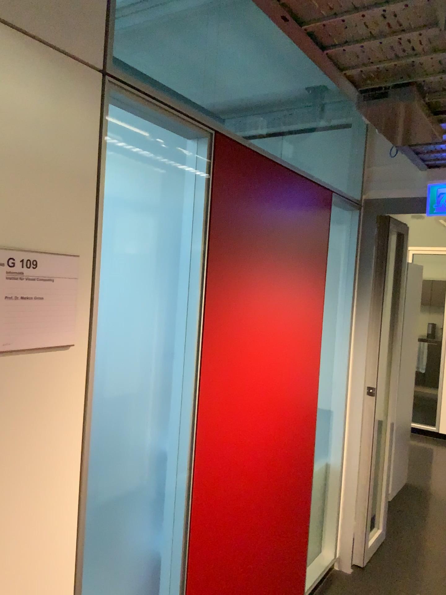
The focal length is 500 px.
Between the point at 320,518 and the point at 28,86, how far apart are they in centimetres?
260

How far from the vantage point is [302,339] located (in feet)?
7.54

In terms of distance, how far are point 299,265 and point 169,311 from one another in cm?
81

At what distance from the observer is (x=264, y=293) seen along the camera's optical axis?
76.9 inches

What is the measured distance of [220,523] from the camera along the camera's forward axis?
1.79 metres

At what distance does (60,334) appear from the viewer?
113 cm

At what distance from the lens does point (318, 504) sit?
2748 mm

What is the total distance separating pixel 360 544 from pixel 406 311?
1783mm

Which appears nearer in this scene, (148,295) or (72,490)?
(72,490)

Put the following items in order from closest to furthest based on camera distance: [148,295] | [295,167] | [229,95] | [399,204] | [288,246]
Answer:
[148,295] → [288,246] → [399,204] → [295,167] → [229,95]

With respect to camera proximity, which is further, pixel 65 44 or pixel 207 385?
pixel 207 385

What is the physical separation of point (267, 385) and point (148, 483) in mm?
637

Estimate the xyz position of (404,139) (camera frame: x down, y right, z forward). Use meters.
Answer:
(-0.56, 0.67, 1.83)

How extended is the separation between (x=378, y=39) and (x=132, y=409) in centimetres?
124

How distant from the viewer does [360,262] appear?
2865mm

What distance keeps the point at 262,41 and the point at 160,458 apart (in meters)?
2.78

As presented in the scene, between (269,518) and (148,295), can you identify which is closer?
(148,295)

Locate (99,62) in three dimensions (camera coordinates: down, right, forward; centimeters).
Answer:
(-54, -29, 117)

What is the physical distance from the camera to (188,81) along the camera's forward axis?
11.7ft

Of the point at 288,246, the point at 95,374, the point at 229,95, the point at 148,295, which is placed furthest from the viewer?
the point at 229,95

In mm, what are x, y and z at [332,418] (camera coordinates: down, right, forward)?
(746, 645, 2908)

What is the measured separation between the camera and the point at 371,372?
2.96 m

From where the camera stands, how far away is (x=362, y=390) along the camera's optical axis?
2922mm
